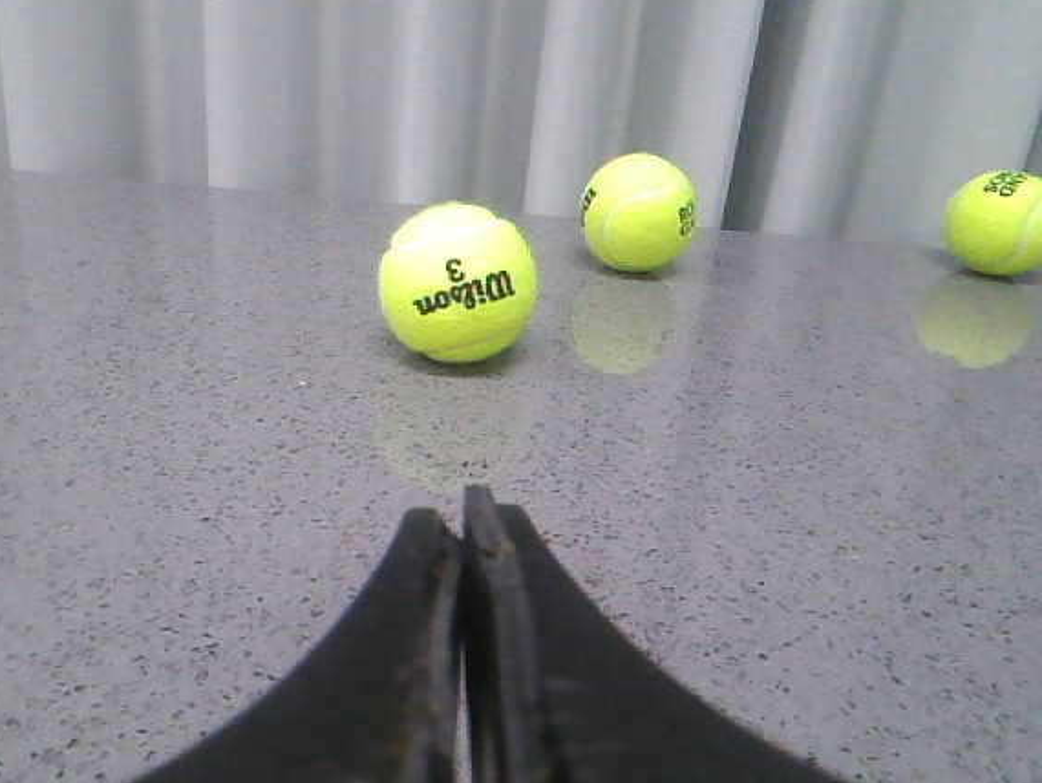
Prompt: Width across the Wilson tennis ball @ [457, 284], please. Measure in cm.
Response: Just about 6.4cm.

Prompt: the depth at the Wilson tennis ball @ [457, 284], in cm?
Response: Somewhere near 34.9cm.

